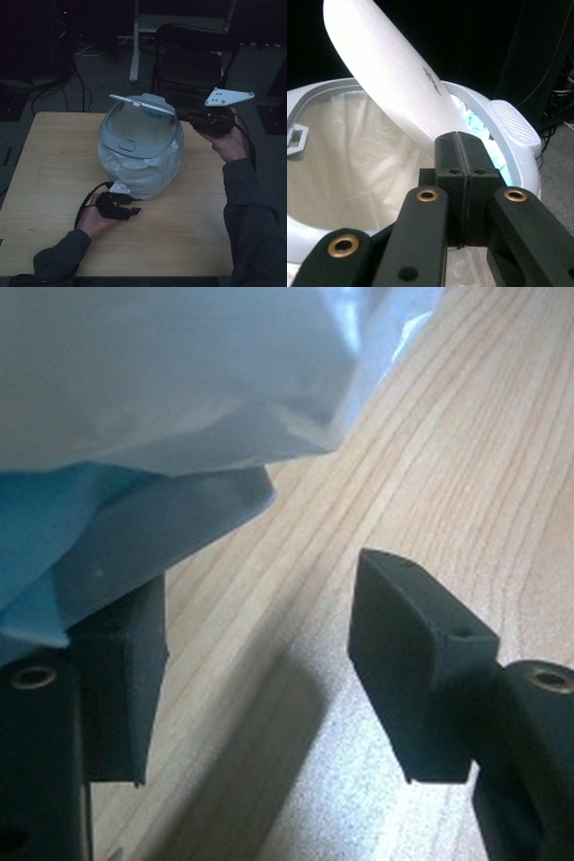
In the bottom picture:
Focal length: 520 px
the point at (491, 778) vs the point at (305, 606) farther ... The point at (305, 606).
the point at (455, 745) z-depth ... 8 cm.
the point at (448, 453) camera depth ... 16 cm.
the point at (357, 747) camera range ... 11 cm.
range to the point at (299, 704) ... 11 cm.
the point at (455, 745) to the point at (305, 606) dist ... 5 cm.
